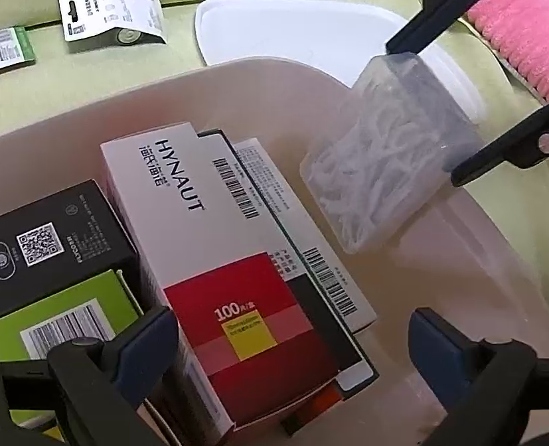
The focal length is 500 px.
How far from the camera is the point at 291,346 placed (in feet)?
0.567

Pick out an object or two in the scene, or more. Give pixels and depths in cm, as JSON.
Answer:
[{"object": "box", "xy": [388, 166], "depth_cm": 21.2}]

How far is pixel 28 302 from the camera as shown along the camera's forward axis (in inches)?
6.46

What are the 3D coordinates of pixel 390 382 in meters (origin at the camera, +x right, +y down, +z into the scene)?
(0.067, 0.095, 0.278)

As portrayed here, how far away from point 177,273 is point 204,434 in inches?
2.37

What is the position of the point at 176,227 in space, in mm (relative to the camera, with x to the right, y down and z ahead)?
(-38, 2, 189)

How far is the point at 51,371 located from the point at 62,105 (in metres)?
0.325

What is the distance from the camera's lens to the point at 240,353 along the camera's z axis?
0.167 metres

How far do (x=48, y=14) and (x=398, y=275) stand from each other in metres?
0.406

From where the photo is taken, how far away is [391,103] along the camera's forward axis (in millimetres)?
206

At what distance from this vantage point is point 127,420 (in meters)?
0.072

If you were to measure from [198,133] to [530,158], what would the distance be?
0.154 meters

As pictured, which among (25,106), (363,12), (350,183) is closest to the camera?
(350,183)

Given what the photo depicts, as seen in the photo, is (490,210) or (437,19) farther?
(490,210)

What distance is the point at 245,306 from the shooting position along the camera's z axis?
17.7 cm

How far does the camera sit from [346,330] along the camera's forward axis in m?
0.200

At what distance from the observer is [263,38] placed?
1.543ft

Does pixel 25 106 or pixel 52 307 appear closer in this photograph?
pixel 52 307
